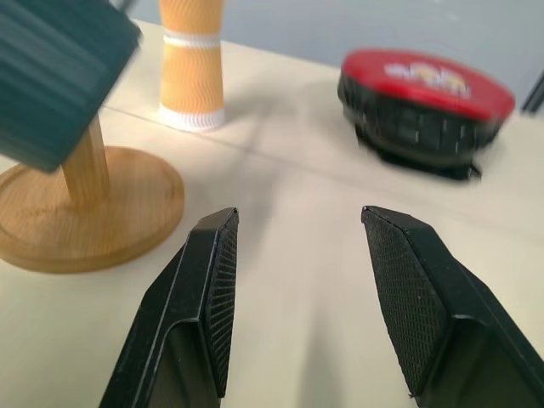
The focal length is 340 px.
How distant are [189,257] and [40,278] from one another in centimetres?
17.5

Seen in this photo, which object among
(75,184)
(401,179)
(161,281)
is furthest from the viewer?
(401,179)

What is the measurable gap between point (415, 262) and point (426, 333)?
0.044ft

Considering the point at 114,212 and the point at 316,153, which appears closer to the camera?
the point at 114,212

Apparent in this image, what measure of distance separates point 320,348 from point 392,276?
0.399ft

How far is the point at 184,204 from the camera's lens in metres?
0.262

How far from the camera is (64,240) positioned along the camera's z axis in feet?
0.685

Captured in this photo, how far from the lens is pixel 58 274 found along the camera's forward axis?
19.7 centimetres

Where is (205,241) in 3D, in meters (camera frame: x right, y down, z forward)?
(-0.014, 0.008, 0.073)

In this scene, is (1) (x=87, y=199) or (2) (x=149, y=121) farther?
(2) (x=149, y=121)

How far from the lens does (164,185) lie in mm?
267

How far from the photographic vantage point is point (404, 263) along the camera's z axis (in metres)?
0.072

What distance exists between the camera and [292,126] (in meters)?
0.413

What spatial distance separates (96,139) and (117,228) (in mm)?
59

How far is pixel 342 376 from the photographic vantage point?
17.1cm

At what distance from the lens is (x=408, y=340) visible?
7.0 centimetres

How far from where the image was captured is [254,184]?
11.97 inches

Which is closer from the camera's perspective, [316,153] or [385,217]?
[385,217]

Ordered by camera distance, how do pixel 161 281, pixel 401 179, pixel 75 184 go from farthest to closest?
pixel 401 179, pixel 75 184, pixel 161 281

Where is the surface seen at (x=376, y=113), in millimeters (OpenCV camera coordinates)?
(108, -89, 330)

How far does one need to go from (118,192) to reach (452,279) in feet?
0.789

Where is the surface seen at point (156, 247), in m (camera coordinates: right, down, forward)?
(-0.074, 0.029, 0.224)
